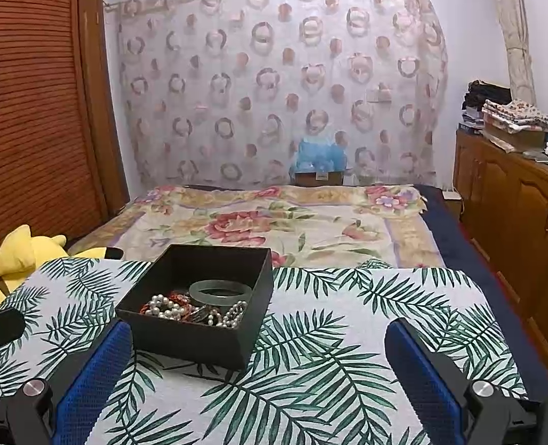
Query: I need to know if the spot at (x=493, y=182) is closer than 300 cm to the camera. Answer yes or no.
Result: yes
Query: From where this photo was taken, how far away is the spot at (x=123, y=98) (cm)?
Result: 208.9 cm
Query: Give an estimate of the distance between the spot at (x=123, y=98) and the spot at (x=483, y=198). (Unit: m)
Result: 2.591 m
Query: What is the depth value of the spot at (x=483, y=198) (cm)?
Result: 155.5 cm
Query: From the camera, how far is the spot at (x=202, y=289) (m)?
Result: 0.357 m
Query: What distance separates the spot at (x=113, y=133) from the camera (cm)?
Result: 213.1 cm
